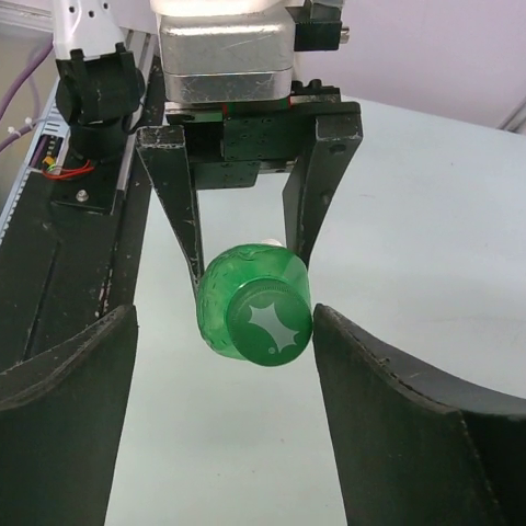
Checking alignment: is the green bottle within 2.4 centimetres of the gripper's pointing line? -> Yes.
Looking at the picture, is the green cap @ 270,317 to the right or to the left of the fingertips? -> Right.
